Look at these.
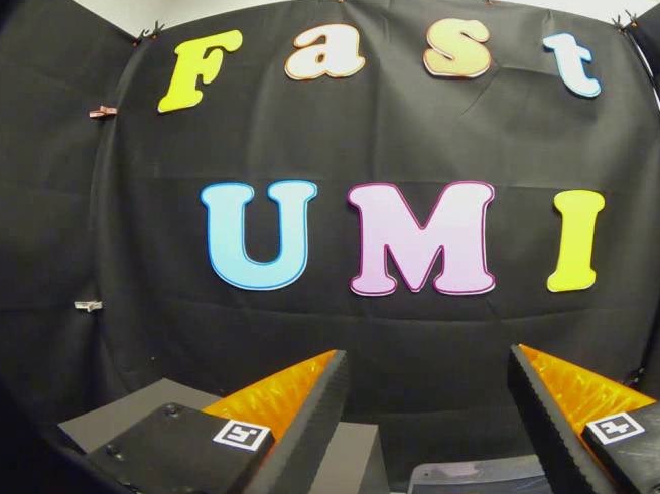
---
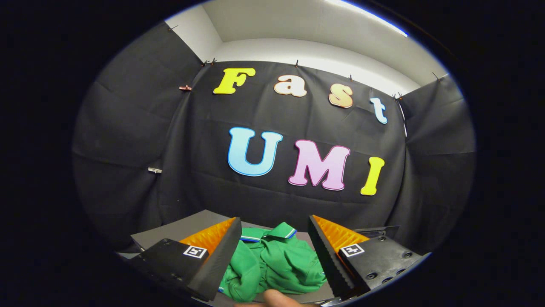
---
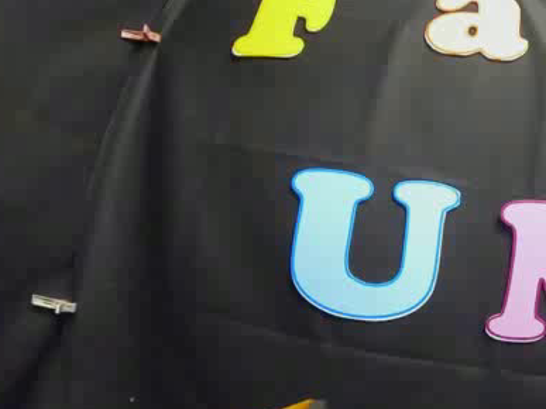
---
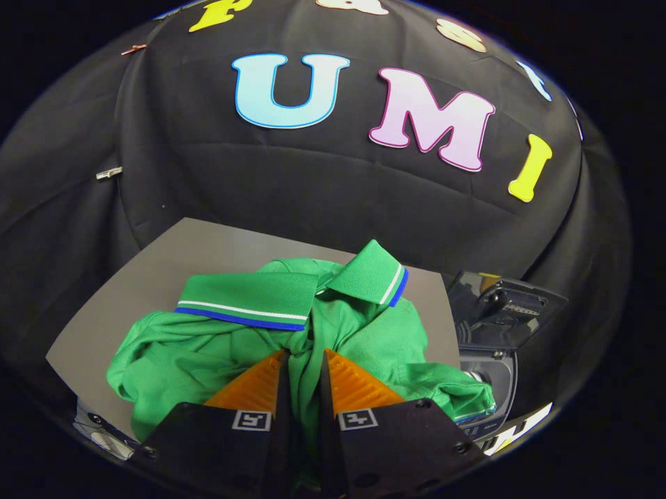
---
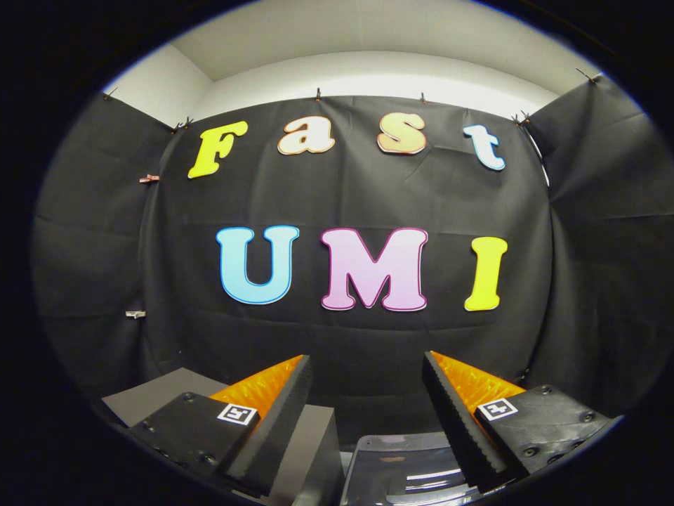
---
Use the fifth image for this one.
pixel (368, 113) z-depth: 31.8 in
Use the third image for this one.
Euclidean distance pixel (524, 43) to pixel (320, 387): 38.1 in
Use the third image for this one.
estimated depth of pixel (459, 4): 36.4 in
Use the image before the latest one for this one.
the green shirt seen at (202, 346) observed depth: 5.1 in
